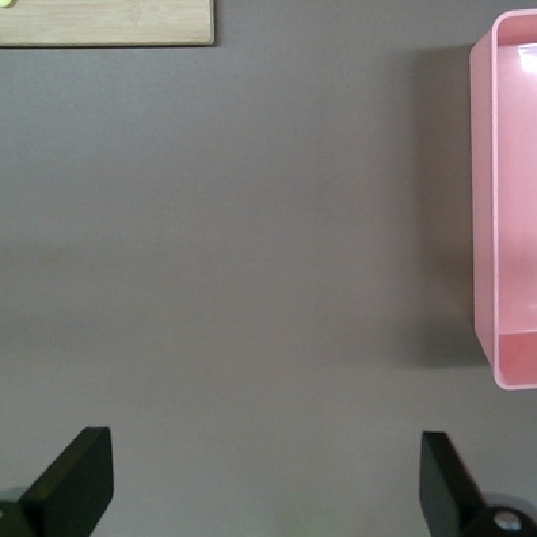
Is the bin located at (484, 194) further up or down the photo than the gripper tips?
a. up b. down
a. up
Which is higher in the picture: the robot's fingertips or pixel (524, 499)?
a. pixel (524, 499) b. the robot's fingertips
b. the robot's fingertips
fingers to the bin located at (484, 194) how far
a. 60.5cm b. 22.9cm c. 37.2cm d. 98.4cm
c. 37.2cm
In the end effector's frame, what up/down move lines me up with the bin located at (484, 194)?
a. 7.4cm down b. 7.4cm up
b. 7.4cm up
